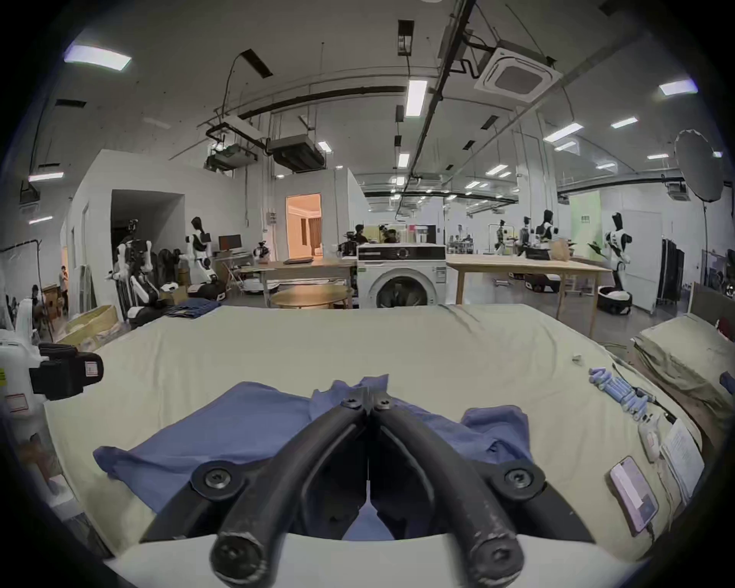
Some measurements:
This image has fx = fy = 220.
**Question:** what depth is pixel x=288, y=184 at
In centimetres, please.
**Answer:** 581.6 centimetres or so.

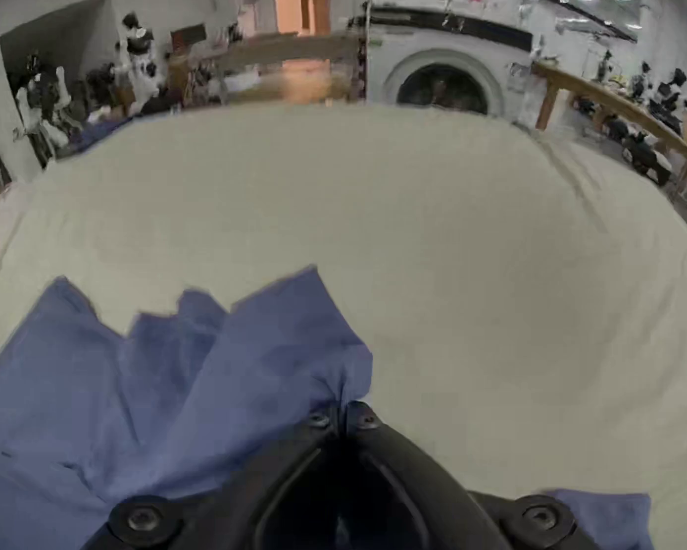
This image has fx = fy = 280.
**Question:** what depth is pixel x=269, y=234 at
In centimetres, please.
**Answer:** 26.4 centimetres or so.

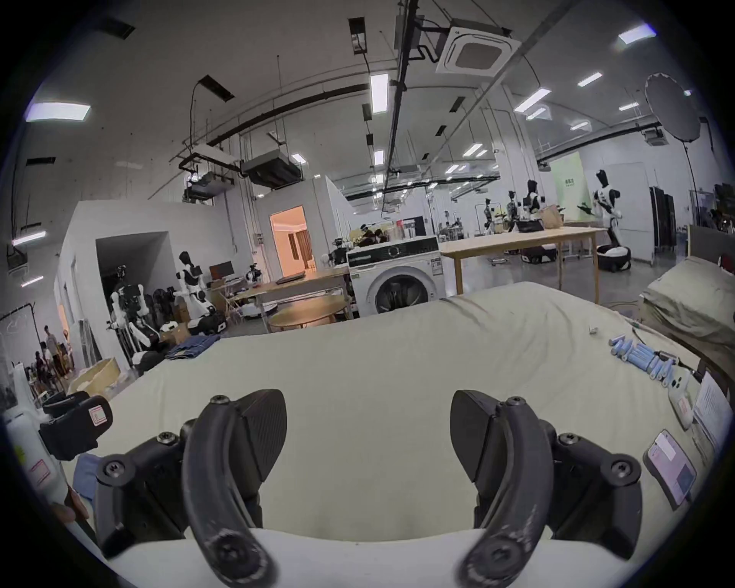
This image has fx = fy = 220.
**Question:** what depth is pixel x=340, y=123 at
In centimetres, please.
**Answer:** 588.6 centimetres or so.

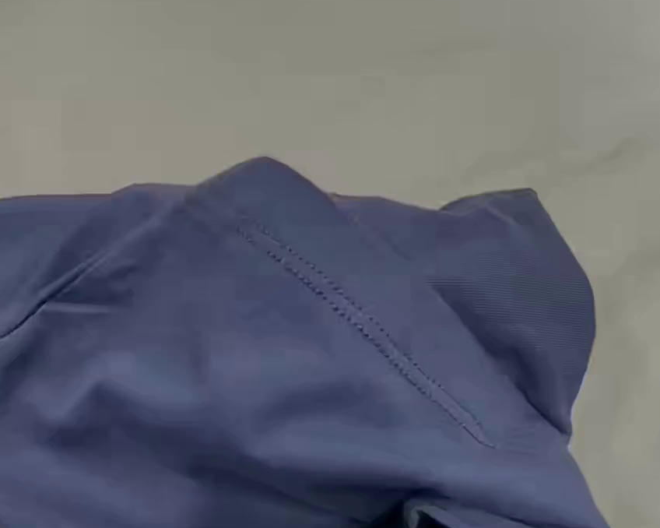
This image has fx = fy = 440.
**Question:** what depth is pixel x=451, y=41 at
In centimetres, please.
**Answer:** 25.3 centimetres or so.

